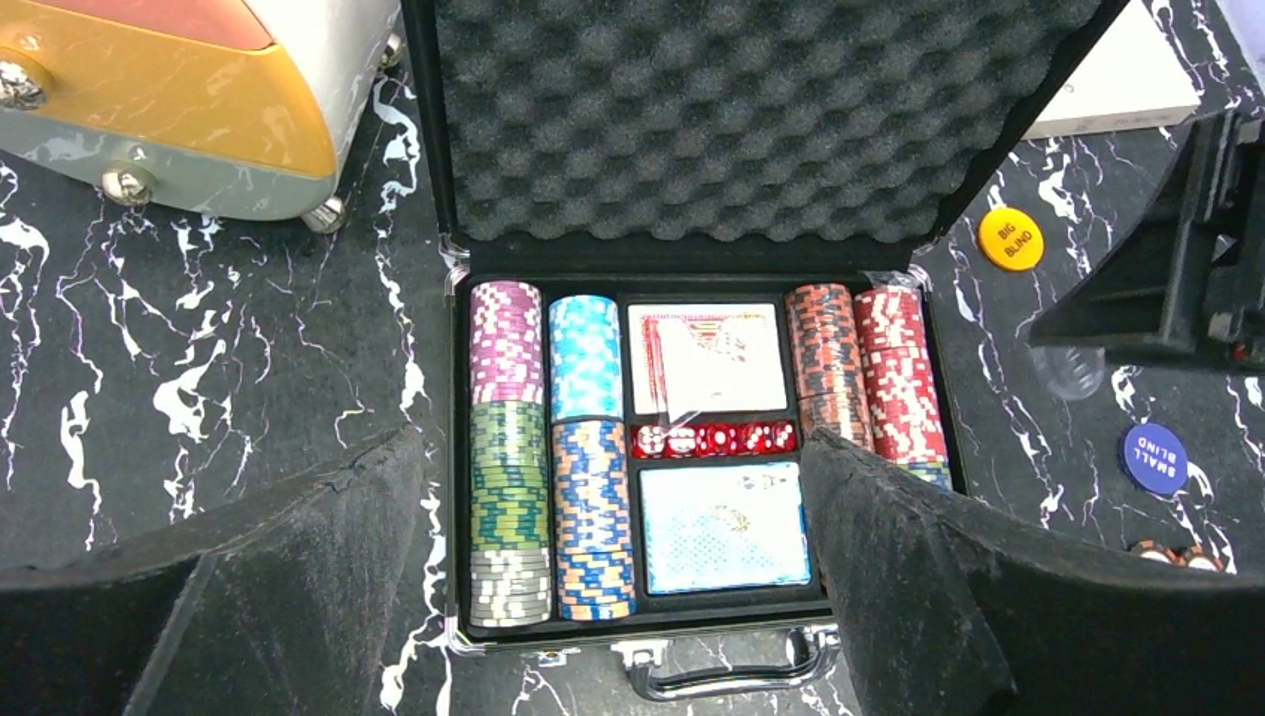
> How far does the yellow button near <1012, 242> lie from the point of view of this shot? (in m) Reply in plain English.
The distance from the camera to the yellow button near <1012, 242> is 0.460 m.
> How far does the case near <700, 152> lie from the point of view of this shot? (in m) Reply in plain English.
The distance from the camera to the case near <700, 152> is 0.331 m.
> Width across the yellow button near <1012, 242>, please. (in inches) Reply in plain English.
The real-world width of the yellow button near <1012, 242> is close to 2.0 in.
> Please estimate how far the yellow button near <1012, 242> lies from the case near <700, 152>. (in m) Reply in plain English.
The case near <700, 152> lies at a distance from the yellow button near <1012, 242> of about 0.273 m.
